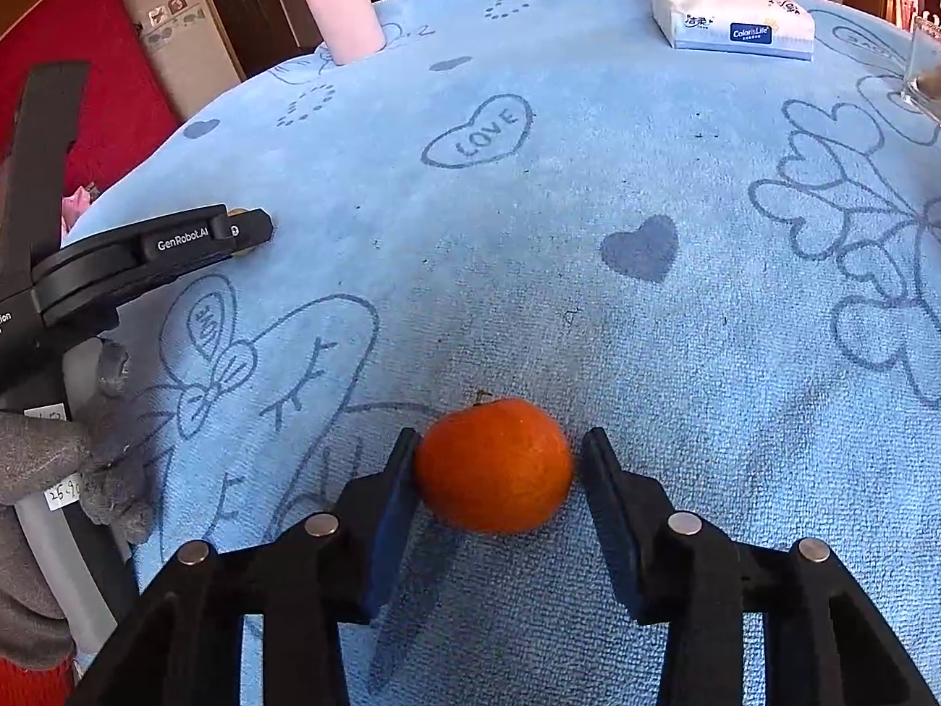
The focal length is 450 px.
**Measuring distance in pixels from the image's bottom edge, which of the tissue pack at pixel (x=698, y=12) or the orange at pixel (x=494, y=467) is farther?**
the tissue pack

**Suppose the robot picks up the orange at pixel (x=494, y=467), then the tissue pack at pixel (x=698, y=12). Which way does its hand move between the picks, right or left?**
right

**Towing the orange at pixel (x=494, y=467) and the tissue pack at pixel (x=698, y=12) away from the lens together, is the orange at pixel (x=494, y=467) the trailing one?**
yes

**If the image were mirrored left to right before planning, on which side, left or right, would the tissue pack at pixel (x=698, y=12) appear?**
left

